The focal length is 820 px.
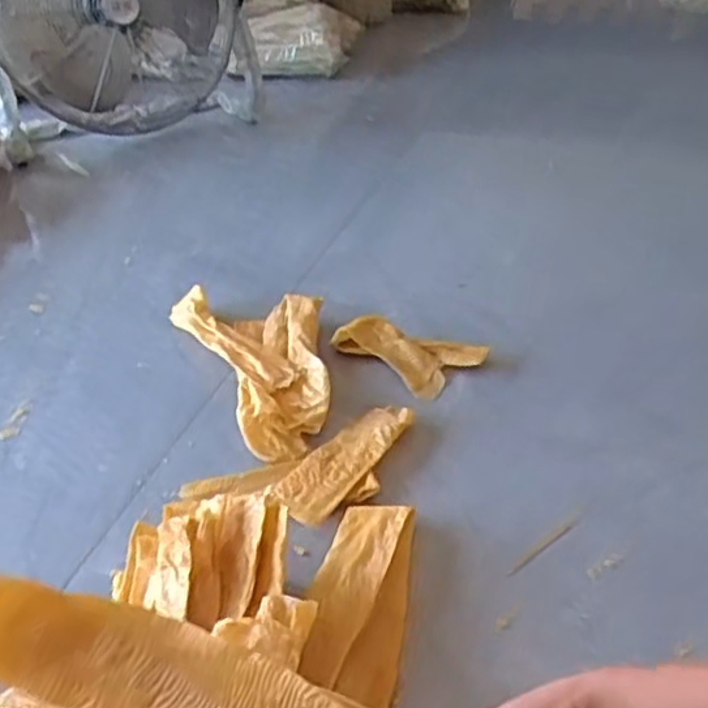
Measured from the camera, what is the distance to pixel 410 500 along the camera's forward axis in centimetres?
97.2

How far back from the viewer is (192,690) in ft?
1.554

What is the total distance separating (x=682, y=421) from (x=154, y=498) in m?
0.687

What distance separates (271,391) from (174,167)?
2.956 feet

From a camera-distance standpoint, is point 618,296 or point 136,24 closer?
point 618,296

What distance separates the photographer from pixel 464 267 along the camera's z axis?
4.994 ft

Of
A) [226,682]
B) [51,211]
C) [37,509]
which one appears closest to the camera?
[226,682]

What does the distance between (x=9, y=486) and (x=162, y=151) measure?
3.440ft

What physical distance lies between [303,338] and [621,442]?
1.502 ft

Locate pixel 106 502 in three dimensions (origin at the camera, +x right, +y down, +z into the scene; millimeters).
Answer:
(-291, 175, 996)

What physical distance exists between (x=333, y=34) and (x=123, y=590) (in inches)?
72.43

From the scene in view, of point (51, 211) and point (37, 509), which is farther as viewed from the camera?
point (51, 211)

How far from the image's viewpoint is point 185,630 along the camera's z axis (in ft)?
1.553

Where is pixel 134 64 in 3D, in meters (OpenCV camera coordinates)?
(-0.512, -0.681, 1.979)

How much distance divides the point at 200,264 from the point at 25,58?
0.695 meters

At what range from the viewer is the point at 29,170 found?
1.825 metres

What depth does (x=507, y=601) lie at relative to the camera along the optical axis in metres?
0.858

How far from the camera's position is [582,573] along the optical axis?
886 mm

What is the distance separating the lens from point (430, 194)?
153.8 centimetres

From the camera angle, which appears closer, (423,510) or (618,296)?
(423,510)

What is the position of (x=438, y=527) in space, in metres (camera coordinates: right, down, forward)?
(0.097, 0.197, 0.932)

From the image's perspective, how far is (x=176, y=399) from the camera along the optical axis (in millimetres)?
1146

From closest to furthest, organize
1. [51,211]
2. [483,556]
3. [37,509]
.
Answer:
[483,556] → [37,509] → [51,211]
